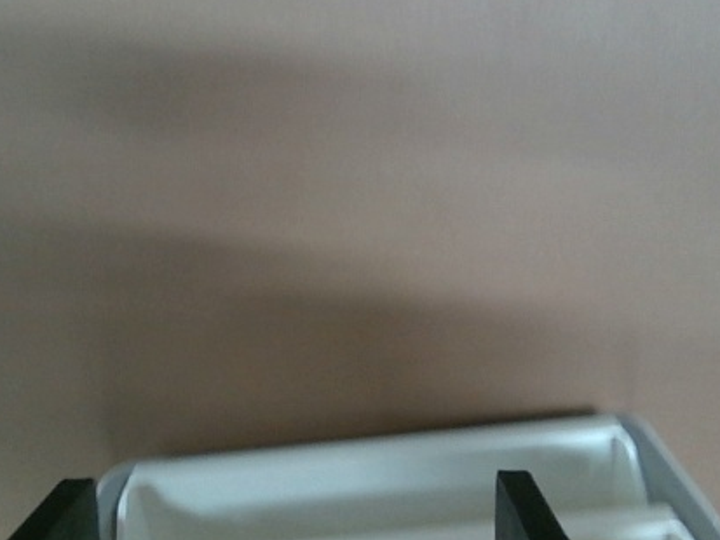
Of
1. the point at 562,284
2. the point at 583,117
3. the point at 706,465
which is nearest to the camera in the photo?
the point at 583,117

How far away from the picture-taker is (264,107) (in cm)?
29.6

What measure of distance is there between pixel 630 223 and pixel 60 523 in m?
0.278

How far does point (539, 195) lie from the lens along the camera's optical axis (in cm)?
31.7

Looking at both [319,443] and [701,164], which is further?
[319,443]

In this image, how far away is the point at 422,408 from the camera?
35.9cm

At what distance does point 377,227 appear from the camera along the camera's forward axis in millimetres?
320

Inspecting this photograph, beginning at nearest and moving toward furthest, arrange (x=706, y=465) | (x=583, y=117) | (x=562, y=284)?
(x=583, y=117) → (x=562, y=284) → (x=706, y=465)

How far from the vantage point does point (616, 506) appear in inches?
12.89

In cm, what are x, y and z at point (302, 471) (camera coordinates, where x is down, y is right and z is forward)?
(10.1, -2.9, 34.6)

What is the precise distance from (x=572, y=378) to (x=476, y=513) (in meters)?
0.084

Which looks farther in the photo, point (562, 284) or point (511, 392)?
point (511, 392)

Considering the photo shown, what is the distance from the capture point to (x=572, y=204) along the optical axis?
0.320 meters

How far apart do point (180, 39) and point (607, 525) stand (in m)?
0.271

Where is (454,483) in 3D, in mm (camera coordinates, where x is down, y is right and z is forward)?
(107, 47, 345)

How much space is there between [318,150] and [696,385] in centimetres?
23.3

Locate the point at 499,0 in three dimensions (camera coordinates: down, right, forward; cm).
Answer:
(-11.5, 5.9, 28.3)

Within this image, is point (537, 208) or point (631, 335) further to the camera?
point (631, 335)

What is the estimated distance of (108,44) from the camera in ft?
0.928

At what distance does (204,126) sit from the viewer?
0.978 feet

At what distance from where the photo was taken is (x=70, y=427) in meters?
0.356

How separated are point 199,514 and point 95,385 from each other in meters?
0.085

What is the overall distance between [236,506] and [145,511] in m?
0.046
